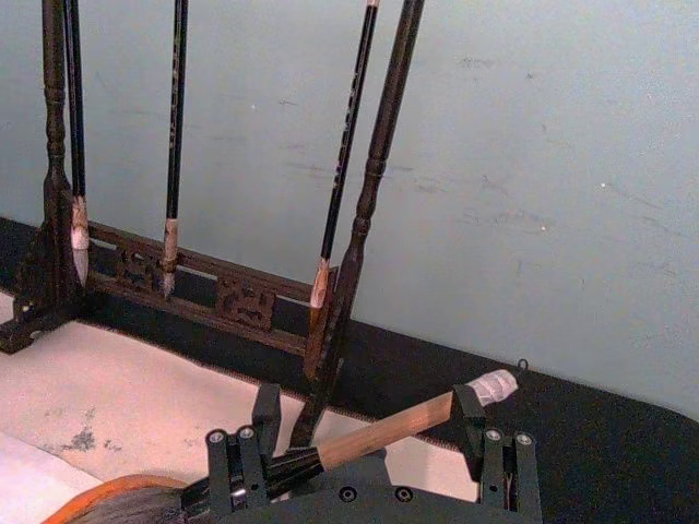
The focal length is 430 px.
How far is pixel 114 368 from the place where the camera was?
351mm

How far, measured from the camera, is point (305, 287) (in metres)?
0.32

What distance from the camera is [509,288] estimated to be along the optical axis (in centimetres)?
44.8

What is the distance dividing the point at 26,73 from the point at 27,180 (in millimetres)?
134

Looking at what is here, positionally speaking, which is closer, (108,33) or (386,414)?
(386,414)

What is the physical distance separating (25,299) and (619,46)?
0.54 m

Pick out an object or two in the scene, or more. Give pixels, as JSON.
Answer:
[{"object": "handle", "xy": [382, 431]}]

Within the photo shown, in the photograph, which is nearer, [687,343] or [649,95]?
[649,95]

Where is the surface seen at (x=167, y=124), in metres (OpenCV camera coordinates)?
(-0.201, -0.154, 0.479)

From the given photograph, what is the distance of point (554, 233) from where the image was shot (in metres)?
0.42

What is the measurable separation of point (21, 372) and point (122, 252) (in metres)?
0.12

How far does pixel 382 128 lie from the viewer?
265 millimetres

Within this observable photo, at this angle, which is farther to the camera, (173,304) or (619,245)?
(619,245)

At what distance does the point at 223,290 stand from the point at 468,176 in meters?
0.25

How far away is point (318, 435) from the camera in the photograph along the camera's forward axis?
0.33 metres

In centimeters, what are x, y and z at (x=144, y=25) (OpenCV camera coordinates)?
(-21.2, -24.8, 44.6)

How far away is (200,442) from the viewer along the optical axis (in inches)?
11.83

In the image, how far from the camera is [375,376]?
41.0cm
